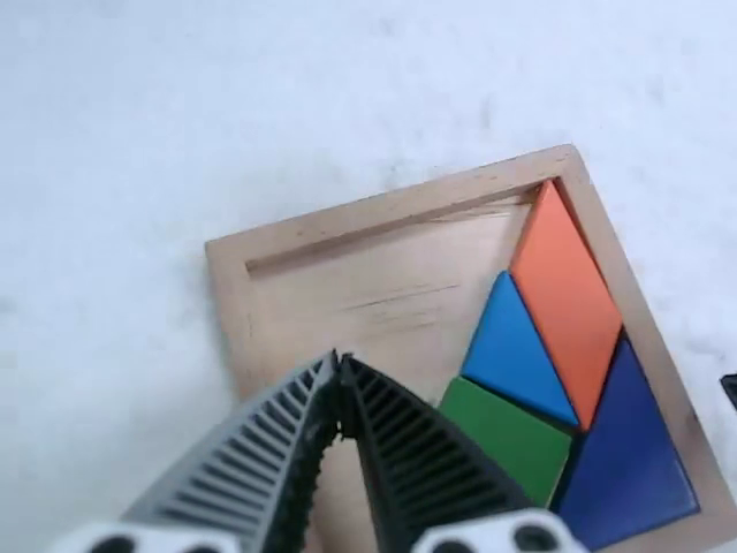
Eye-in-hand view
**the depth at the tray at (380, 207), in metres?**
0.162 metres.

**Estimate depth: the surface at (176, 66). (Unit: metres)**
Close to 0.181 metres.

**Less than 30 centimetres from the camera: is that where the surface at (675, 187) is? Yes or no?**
Yes

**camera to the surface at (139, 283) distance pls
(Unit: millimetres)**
159 millimetres.

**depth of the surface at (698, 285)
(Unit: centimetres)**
16.7 centimetres.

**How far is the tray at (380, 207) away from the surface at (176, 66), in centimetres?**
Straight line: 8.9 centimetres.

